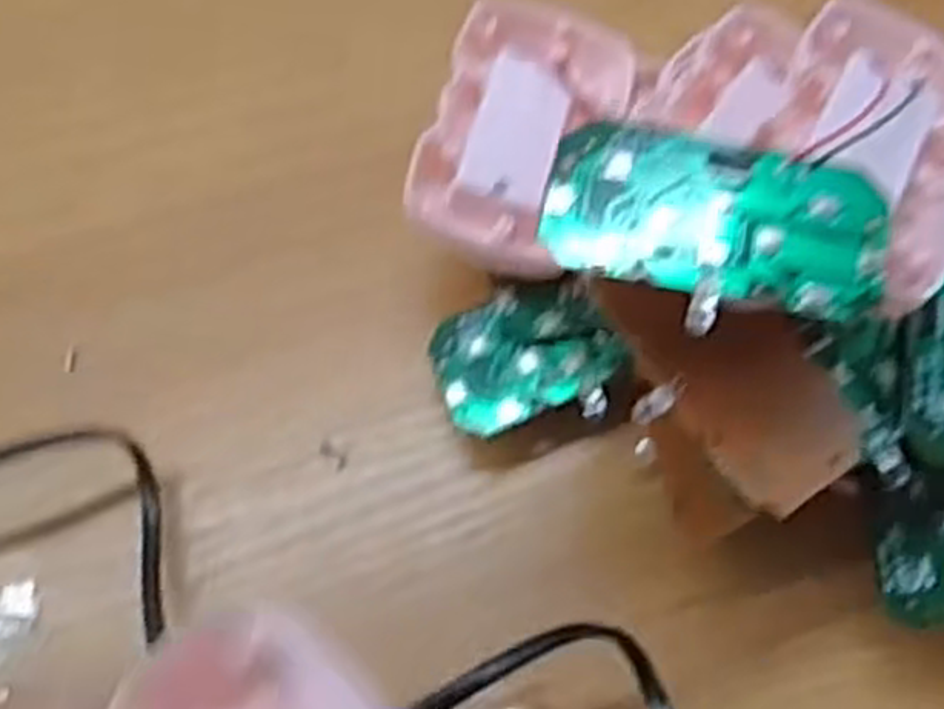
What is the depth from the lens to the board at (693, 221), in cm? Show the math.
Edges: (546, 188), (887, 258)
Physical size across the line of sight ≈ 7.6 cm
Size in the image = sqrt((887 - 546)^2 + (258 - 188)^2) = 348 px
Focal length ≈ 1160 px
Depth = focal length * physical size / size in the image = 1160 * 7.6 / 348 = 25.3 cm
